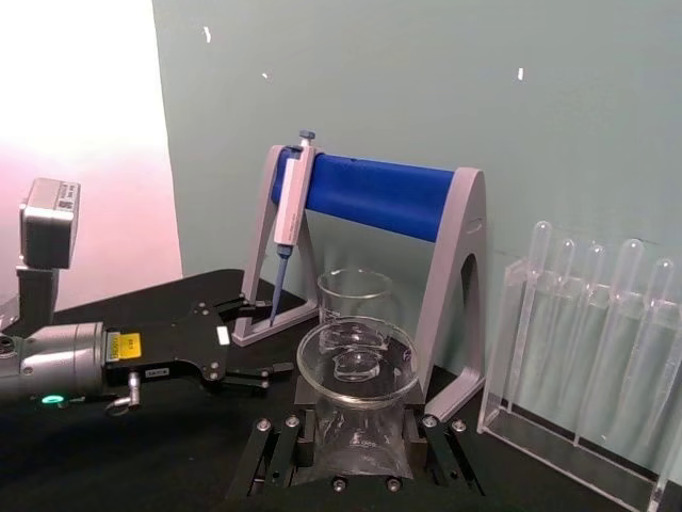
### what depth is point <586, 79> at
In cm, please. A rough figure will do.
Roughly 37 cm.

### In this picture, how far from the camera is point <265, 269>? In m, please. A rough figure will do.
Roughly 0.80 m.

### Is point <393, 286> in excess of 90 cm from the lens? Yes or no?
No.

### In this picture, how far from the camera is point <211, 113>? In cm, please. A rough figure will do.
Roughly 82 cm.

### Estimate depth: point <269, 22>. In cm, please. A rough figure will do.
Roughly 64 cm.

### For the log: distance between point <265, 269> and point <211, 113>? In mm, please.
Roughly 323 mm.

